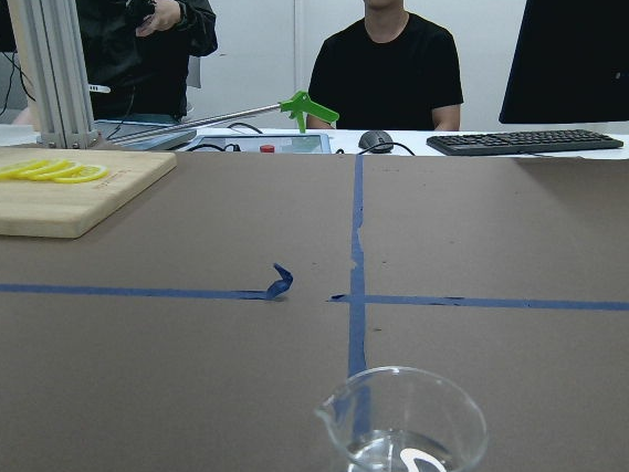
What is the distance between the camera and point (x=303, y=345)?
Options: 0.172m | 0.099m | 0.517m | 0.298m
0.298m
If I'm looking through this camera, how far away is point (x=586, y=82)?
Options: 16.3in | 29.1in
29.1in
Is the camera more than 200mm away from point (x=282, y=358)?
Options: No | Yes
Yes
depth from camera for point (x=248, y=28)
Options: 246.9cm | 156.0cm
246.9cm
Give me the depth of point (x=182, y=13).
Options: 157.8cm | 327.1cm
157.8cm
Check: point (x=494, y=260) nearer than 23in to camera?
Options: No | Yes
Yes
